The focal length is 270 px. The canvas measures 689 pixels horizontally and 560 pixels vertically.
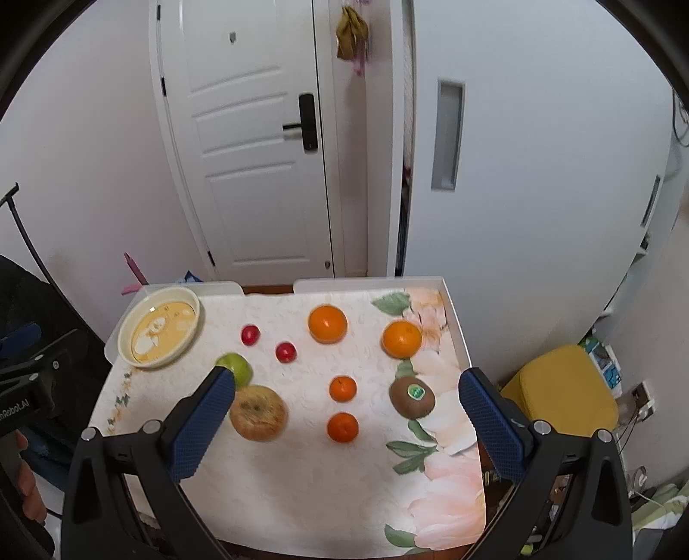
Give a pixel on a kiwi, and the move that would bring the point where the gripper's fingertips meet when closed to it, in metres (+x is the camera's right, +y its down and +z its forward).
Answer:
[412,396], offset (0.081, 0.090, 0.170)

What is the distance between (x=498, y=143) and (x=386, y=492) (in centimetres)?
54.5

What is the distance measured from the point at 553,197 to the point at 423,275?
0.347 m

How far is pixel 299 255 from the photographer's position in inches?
58.46

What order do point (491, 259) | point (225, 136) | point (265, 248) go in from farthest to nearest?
point (265, 248) > point (225, 136) > point (491, 259)

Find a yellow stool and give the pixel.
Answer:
(564,392)

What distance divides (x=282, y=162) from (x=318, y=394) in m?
1.103

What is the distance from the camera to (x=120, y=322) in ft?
1.313

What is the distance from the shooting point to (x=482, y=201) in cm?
42.6

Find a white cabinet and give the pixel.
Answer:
(538, 172)

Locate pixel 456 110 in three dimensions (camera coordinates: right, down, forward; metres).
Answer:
(0.174, -0.290, 0.316)

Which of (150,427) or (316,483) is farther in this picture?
(316,483)

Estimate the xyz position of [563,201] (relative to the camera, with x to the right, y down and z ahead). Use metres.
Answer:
(0.468, -0.199, 0.398)

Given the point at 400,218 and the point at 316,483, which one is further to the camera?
the point at 400,218

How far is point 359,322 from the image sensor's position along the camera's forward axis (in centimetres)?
43.8

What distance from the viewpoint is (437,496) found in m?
0.228

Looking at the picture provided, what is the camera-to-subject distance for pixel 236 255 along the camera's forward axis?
1476 millimetres

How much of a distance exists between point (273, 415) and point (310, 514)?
0.433 feet

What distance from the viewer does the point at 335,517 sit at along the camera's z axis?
0.220 m

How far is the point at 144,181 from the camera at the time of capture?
87.4 centimetres
